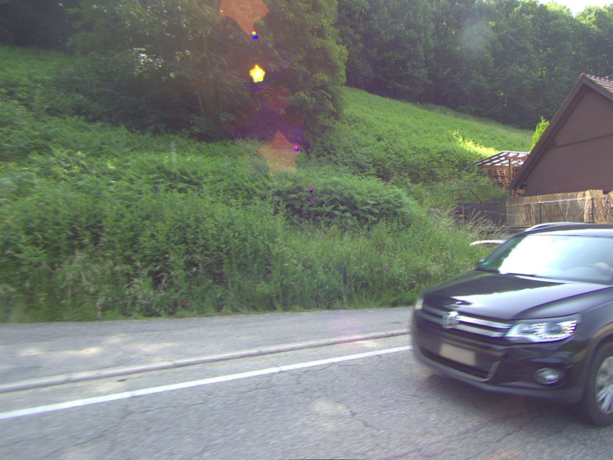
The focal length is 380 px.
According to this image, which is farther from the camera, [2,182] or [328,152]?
[328,152]

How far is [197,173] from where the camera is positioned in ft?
36.0

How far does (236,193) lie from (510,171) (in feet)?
66.6

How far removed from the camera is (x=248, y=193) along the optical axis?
34.5 ft

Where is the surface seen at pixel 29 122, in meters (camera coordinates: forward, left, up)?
(13.97, 9.81, 3.66)

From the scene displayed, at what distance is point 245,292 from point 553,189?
1694cm

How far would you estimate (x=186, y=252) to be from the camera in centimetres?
780

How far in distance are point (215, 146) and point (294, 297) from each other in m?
8.53

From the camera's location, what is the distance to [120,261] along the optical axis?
286 inches

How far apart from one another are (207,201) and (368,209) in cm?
461

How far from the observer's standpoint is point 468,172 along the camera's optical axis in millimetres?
20913

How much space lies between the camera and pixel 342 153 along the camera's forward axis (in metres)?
17.6

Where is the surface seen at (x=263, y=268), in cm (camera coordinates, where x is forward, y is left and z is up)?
(812, 92, -80)

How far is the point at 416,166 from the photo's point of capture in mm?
20464

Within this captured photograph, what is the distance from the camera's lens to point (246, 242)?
821cm

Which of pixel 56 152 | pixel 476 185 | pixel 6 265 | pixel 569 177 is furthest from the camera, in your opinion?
pixel 476 185

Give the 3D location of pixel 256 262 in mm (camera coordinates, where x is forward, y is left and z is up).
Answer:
(8080, 1060, -666)

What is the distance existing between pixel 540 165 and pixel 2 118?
22.7 m

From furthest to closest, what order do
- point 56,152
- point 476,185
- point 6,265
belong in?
point 476,185
point 56,152
point 6,265

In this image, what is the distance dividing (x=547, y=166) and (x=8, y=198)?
67.9 ft

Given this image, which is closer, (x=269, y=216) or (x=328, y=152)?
(x=269, y=216)

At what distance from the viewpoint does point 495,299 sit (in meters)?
3.82

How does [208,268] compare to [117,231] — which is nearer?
[117,231]
